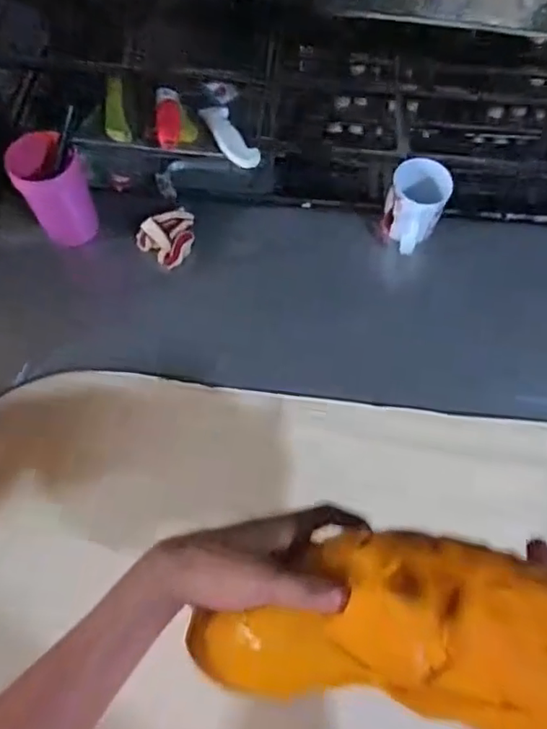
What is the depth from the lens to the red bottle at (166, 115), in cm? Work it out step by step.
Opposite edges: (168, 88), (167, 150)
Actual span across the line of sight ≈ 8.6 cm
Span in the image = √((168 − 167)² + (150 − 88)²) = 62 px
Focal length ≈ 550 px
Distance = focal length × actual span ÷ span in the image = 550 × 8.6 ÷ 62 = 76.3 cm
